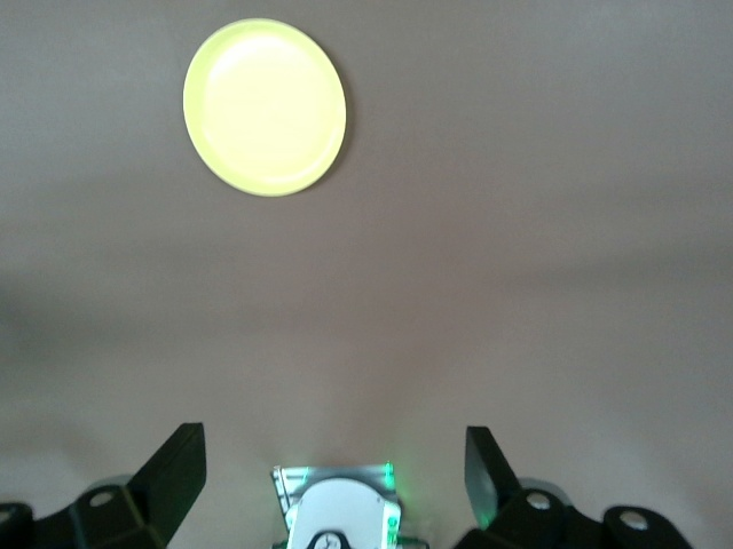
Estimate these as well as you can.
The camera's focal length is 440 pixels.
Please tell me the depth of the surface at [181, 408] as seen from the camera. Answer in centimeters.
Answer:
68.1
Which is nearer to us in this shot, the surface at [33, 42] or the surface at [0, 237]?
Answer:
surface at [33, 42]
What's the distance to the surface at [515, 71] from the camera position? Answer in centimeters.
Answer:
47.7
